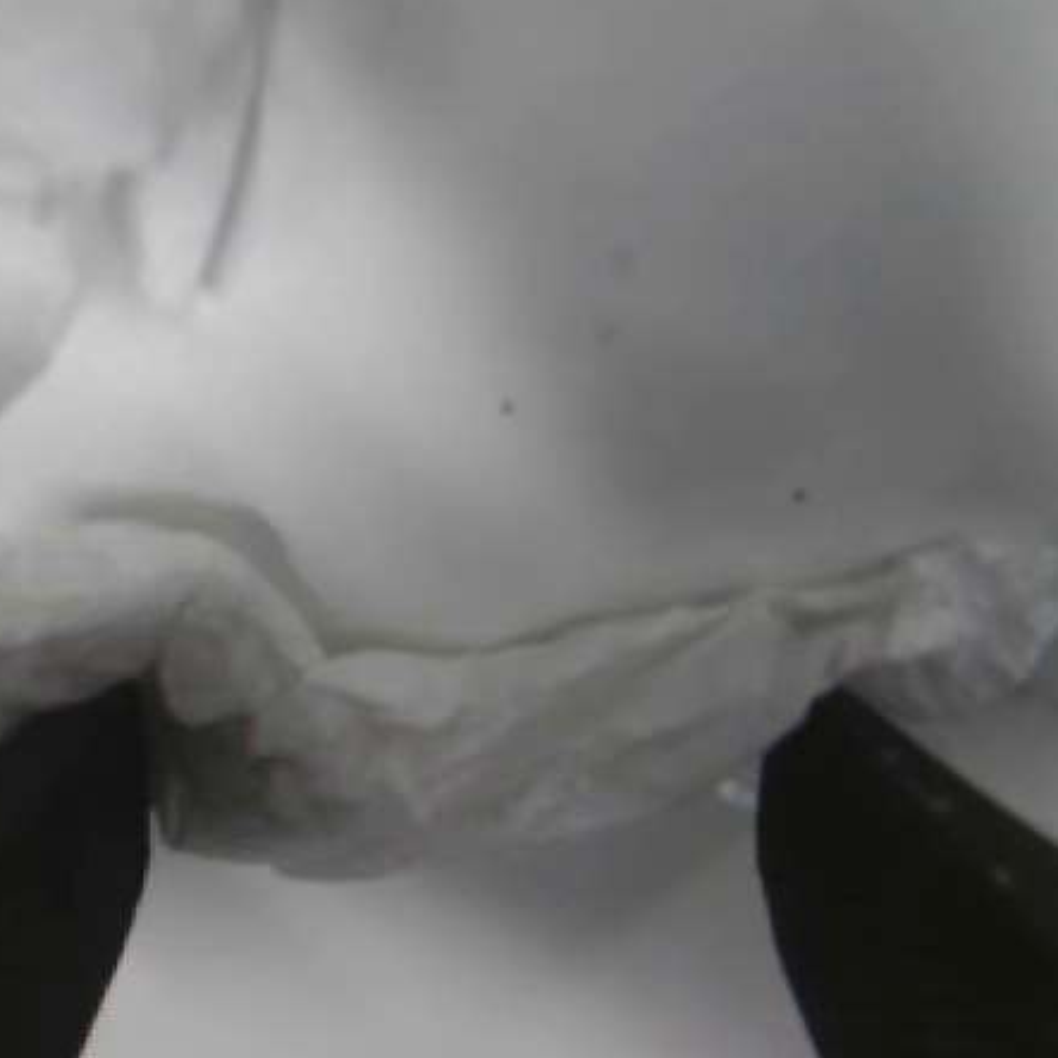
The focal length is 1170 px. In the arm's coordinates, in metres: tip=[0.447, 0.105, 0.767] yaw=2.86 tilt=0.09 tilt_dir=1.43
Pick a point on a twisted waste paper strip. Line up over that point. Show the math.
Twisted waste paper strip: at (564, 693)
Spot straight below the gripper: (451, 769)
Error right in the picture ≈ 0.011 m
Error up in the picture ≈ 0.013 m
Picture right, in the arm's axes = (cos(yaw), sin(yaw)) = (cos(2.86), sin(2.86)) = (-0.961, 0.278)
Picture up, in the arm's axes = (-sin(yaw), cos(yaw)) = (-0.278, -0.961)
Move = error right × picture right + error up × picture up = 0.011 × (-0.961, 0.278) + 0.013 × (-0.278, -0.961) = (-0.014, -0.009) m
Target = tip + move = (0.447, 0.105) + (-0.014, -0.009) = (0.433, 0.096) m
Length of the move = √((-0.014)² + (-0.009)²) = 0.017 m
Lined up already (within 0.02 m)? 0.017 < 0.02, so yes
